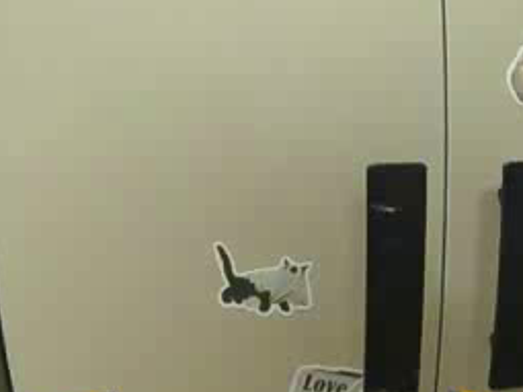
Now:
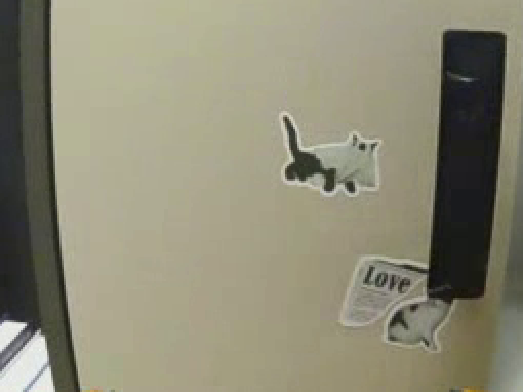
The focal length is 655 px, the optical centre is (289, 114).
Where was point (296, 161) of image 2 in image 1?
[231, 285]
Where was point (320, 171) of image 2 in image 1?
[255, 293]
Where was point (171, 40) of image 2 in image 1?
[104, 171]
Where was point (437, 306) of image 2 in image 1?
out of view
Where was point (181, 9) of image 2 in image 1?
[113, 141]
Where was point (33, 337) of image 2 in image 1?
out of view
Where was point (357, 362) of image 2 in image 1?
out of view
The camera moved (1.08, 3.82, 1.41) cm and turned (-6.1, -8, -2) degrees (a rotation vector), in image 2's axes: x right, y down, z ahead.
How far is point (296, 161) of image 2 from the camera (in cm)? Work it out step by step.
In image 1: (231, 285)
Lens distortion: too large to triangulate
Depth ≈ 33.3 cm
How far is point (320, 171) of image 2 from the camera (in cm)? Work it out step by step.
In image 1: (255, 293)
Lens distortion: too large to triangulate
Depth ≈ 33.2 cm
